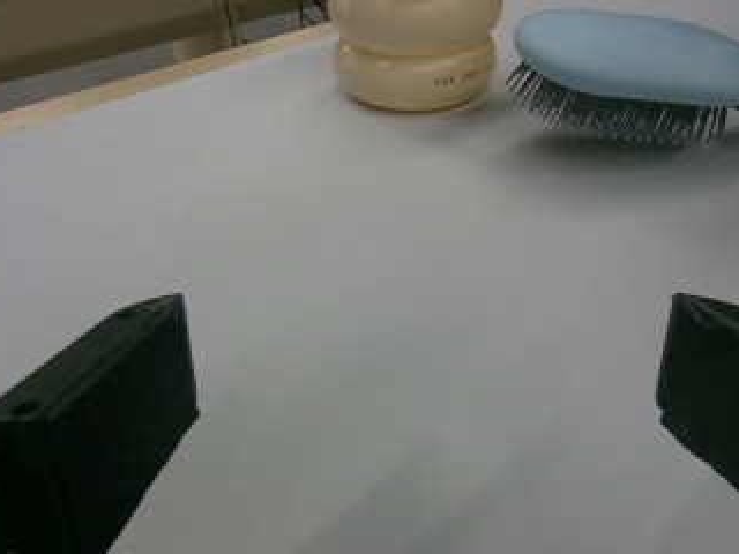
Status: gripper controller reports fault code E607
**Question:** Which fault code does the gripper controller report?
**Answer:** The gripper controller reports fault code E607.

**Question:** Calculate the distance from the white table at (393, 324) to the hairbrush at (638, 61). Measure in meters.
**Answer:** 0.169 m

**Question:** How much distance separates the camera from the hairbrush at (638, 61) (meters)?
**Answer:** 0.225 m

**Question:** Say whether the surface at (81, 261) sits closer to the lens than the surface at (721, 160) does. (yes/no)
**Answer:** yes

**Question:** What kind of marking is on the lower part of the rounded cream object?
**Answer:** Small dark printed lettering

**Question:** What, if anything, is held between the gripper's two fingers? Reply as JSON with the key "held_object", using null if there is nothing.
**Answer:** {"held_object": null}

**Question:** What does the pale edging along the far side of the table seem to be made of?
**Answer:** The edging seems to be made of light-coloured wood.

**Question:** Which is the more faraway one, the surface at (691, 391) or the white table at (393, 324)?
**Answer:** the white table at (393, 324)

